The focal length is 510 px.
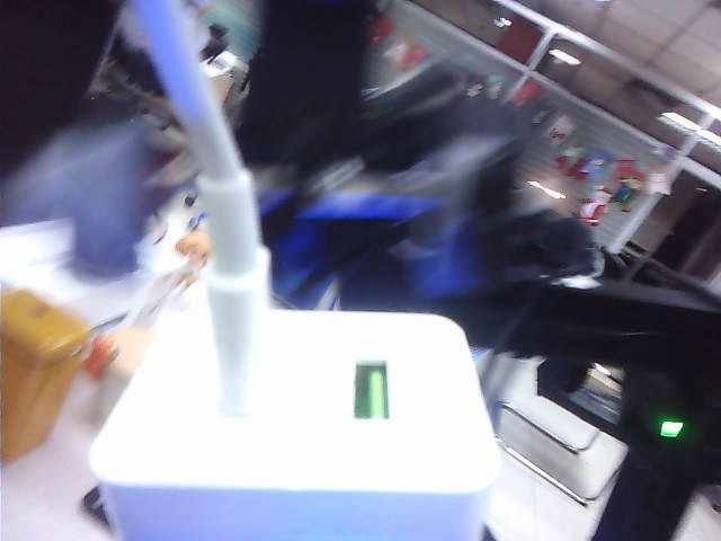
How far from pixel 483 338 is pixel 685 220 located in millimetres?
4365

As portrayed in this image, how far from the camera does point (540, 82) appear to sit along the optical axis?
4.465 meters

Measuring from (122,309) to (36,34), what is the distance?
0.359m

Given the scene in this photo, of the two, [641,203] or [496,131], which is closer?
[496,131]

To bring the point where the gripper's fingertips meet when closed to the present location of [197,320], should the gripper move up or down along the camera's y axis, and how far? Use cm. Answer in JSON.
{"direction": "up", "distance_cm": 3.1}

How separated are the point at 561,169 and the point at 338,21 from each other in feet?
15.071

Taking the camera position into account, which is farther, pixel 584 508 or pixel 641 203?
pixel 641 203

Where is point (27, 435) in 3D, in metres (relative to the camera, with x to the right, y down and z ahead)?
(-0.298, 0.142, 0.445)

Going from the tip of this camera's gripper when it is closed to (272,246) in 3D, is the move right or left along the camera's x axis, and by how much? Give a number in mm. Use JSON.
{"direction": "left", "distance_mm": 26}

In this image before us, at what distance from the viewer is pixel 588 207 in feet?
13.923

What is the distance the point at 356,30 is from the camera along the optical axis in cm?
18.2

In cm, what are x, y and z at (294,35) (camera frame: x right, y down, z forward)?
(-2.6, -8.2, 17.9)

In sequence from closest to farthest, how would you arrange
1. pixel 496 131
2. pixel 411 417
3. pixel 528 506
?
1. pixel 411 417
2. pixel 496 131
3. pixel 528 506

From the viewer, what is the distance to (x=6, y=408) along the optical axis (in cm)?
42.8

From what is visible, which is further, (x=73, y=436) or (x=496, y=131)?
(x=73, y=436)

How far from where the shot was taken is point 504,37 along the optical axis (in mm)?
4401

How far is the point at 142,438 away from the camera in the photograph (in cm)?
6.0

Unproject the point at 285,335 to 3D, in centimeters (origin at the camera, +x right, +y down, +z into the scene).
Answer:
(-1.2, 0.9, 7.3)

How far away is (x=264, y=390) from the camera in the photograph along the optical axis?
0.211 ft

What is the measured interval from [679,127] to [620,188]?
2.319 feet

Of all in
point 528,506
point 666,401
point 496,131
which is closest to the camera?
point 496,131

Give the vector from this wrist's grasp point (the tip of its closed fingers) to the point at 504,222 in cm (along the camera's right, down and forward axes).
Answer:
(5.8, -5.6, 9.2)

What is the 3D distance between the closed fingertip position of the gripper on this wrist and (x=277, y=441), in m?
0.040

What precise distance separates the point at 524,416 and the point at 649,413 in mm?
2429

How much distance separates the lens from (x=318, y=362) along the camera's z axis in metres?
0.069

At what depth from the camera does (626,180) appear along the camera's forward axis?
162.99 inches

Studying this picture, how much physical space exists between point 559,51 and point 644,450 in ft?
15.420
